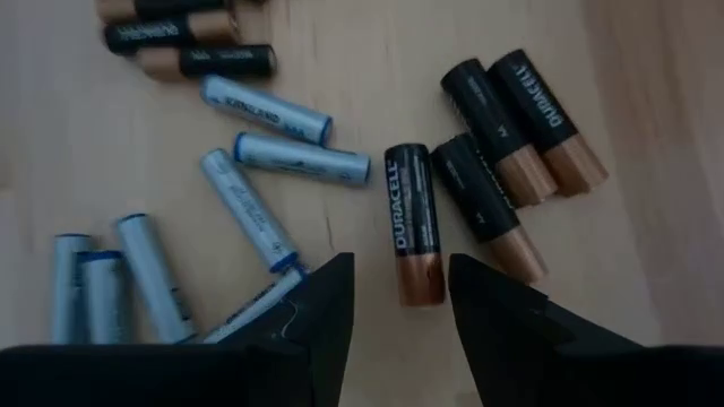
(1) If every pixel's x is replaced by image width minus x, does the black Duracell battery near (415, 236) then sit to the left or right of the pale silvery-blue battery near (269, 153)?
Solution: left
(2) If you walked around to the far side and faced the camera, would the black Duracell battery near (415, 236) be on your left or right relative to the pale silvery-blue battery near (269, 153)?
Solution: left
